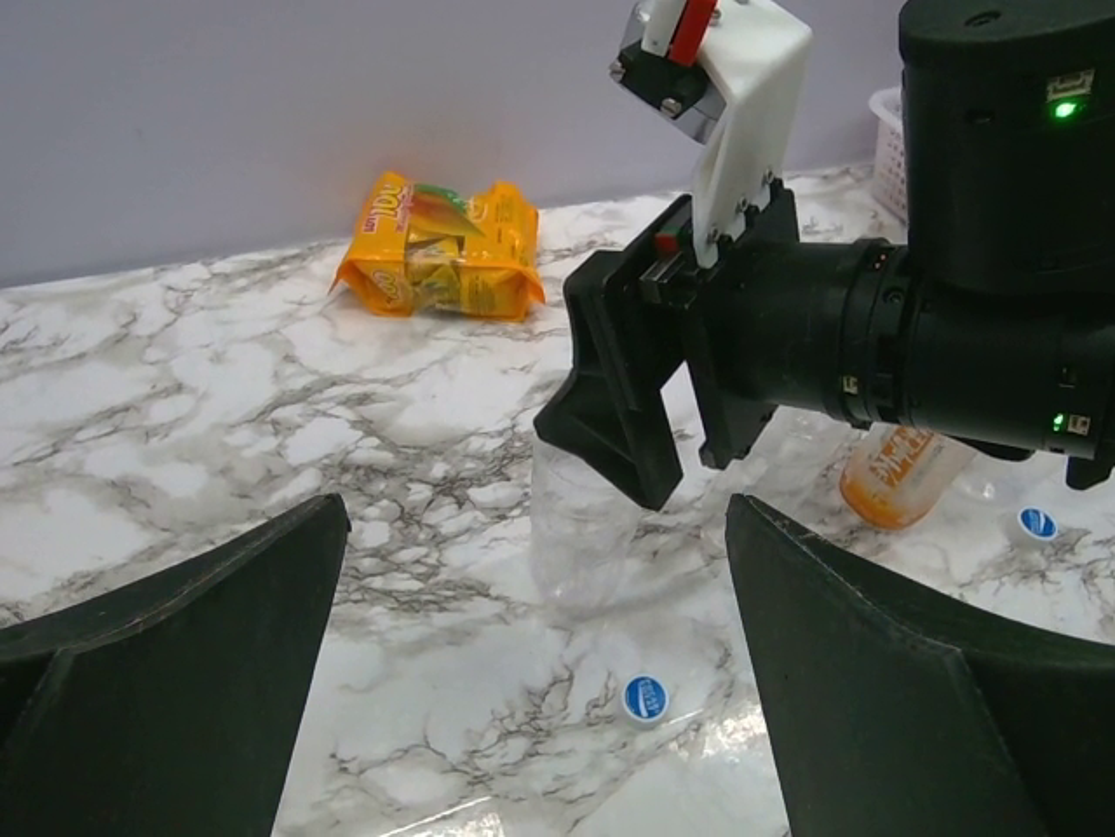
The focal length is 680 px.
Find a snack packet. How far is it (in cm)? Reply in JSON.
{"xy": [441, 244], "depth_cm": 58.7}
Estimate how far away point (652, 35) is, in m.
0.188
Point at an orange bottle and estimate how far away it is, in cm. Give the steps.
Location: (906, 471)
Opposite edges: (861, 439), (937, 501)
Apparent size = √((937 - 861)² + (501 - 439)²) = 98 px
Actual size ≈ 6.4 cm
Distance = focal length × actual size / apparent size = 680 × 6.4 / 98 = 44.4 cm
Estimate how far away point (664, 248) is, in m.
0.218
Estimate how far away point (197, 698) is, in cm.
9.1
